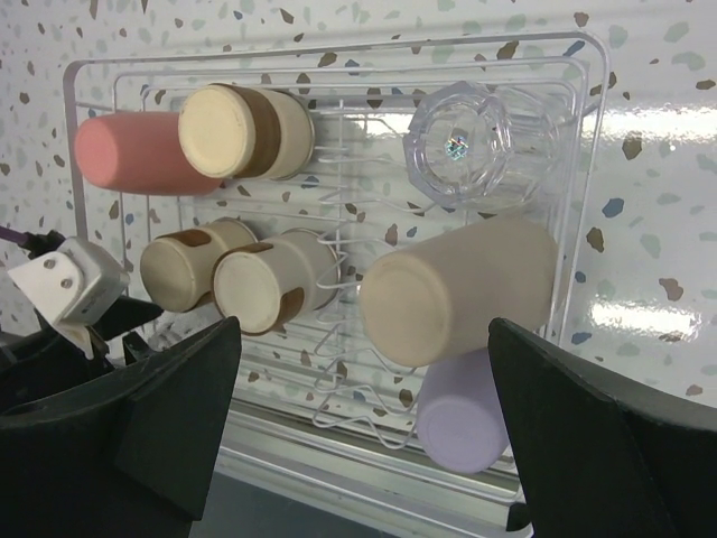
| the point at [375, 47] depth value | 36.9 cm |
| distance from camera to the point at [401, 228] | 39.1 cm |
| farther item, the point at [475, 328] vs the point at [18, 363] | the point at [18, 363] |
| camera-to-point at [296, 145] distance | 35.0 cm |
